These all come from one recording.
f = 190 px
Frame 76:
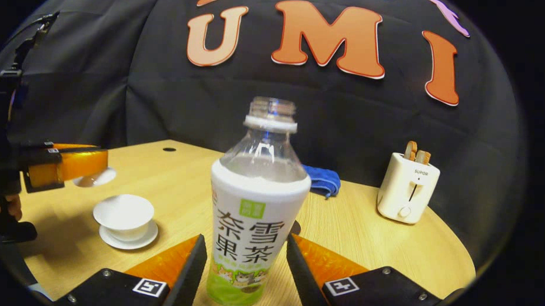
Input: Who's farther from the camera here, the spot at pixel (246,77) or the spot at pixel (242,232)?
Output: The spot at pixel (246,77)
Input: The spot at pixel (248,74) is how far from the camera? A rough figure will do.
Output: About 0.56 m
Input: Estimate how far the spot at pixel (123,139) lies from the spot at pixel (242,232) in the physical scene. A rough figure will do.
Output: About 0.93 m
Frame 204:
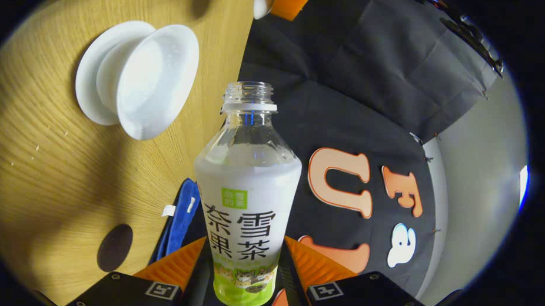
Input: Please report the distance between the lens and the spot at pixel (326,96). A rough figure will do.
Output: About 0.79 m
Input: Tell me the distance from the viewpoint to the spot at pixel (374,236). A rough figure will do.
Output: About 0.56 m
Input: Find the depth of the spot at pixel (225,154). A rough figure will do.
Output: About 0.08 m
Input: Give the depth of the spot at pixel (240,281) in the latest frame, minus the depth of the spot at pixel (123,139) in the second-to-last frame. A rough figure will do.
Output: -0.61 m
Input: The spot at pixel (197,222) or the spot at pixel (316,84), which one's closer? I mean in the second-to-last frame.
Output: The spot at pixel (197,222)
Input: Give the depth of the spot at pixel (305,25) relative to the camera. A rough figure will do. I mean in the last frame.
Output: About 0.69 m
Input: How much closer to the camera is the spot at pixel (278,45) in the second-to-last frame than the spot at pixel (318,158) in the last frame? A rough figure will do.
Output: 0.15 m
